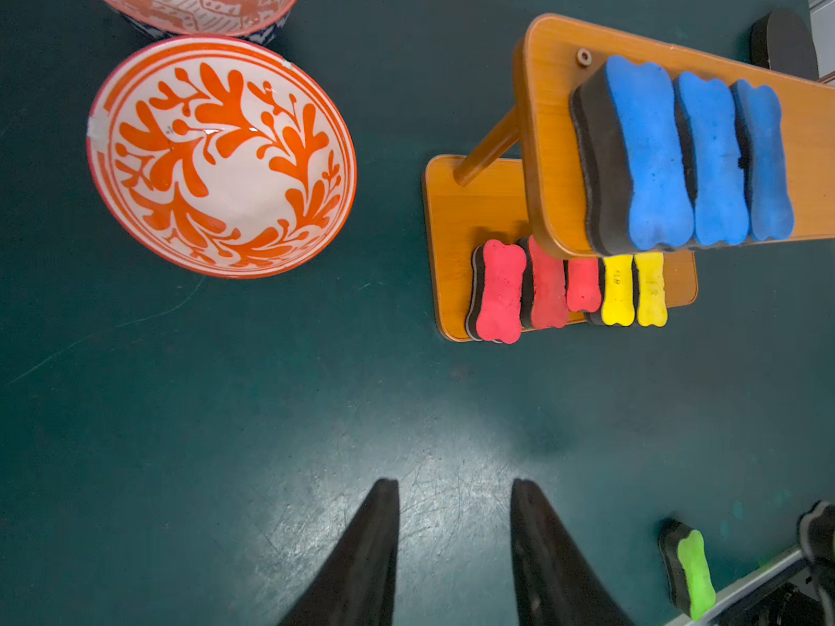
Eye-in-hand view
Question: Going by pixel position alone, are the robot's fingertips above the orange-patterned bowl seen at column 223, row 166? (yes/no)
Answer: No.

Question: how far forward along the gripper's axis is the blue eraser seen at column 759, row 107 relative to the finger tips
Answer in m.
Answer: Approximately 0.123 metres.

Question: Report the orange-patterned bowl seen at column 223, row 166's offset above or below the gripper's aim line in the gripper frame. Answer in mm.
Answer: You'd move 62 millimetres up.

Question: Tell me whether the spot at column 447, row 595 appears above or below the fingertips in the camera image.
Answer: In the camera image, the spot at column 447, row 595 is below the fingertips.

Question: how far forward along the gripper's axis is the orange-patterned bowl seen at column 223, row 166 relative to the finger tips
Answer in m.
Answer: Approximately 0.158 metres.

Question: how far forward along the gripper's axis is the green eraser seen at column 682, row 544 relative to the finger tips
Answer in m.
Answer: Approximately 0.133 metres.

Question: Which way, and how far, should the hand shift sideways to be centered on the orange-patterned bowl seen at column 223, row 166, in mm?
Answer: Estimate: 138 millimetres left.

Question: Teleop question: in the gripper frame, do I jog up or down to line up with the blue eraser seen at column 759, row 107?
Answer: Move the gripper up.

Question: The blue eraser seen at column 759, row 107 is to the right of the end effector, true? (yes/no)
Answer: yes

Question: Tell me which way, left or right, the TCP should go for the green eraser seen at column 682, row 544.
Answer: Hmm, right.

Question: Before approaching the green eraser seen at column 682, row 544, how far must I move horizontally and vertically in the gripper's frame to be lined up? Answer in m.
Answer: It's 0.211 metres right and 0.246 metres down.

